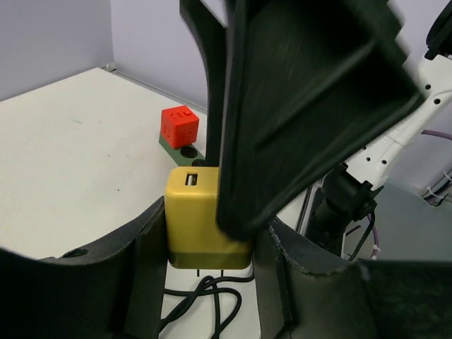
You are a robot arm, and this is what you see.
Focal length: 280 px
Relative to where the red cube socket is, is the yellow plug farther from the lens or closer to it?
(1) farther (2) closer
2
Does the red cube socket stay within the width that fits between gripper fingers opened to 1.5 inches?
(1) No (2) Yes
1
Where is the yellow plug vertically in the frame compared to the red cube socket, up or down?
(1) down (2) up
1
